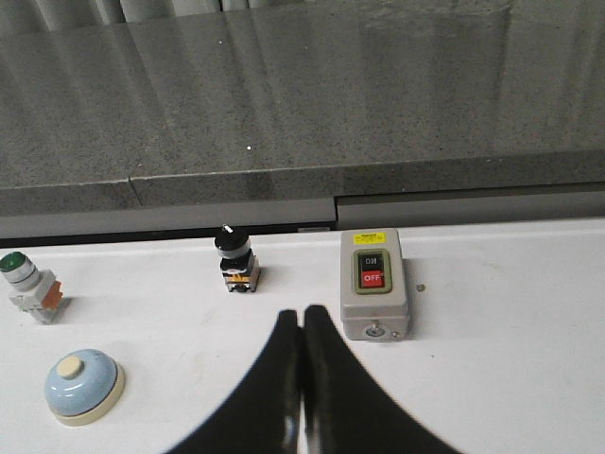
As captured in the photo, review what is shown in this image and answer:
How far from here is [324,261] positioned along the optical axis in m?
0.516

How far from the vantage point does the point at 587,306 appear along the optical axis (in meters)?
0.427

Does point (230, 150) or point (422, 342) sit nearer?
point (422, 342)

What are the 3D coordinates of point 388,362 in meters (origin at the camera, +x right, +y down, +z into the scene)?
(0.077, 0.128, 0.408)

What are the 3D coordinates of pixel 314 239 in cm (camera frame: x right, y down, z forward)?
(1.7, 2.8, 54.4)

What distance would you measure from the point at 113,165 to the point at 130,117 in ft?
0.412

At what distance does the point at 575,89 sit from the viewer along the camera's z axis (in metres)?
0.547

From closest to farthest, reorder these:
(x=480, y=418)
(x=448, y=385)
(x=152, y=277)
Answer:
(x=480, y=418) < (x=448, y=385) < (x=152, y=277)

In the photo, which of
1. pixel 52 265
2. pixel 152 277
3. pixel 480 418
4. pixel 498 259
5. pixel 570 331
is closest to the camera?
pixel 480 418

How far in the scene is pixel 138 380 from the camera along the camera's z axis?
42.8 cm

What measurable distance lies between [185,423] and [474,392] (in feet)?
0.781

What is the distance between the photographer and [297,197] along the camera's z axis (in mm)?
517

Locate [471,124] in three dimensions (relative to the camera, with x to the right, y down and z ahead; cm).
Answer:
(18.9, -10.1, 51.6)

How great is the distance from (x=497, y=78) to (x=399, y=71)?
0.129 meters

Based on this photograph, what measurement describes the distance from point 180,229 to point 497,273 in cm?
36.4

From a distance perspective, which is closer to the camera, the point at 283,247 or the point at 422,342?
the point at 422,342

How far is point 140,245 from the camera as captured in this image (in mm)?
577

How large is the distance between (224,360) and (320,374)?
375mm

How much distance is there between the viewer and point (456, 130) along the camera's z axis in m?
0.509

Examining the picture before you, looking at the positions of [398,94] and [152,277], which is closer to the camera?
[152,277]

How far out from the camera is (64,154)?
58.1 cm

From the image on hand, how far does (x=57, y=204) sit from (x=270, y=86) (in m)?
0.320

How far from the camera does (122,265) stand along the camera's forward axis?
0.554 metres
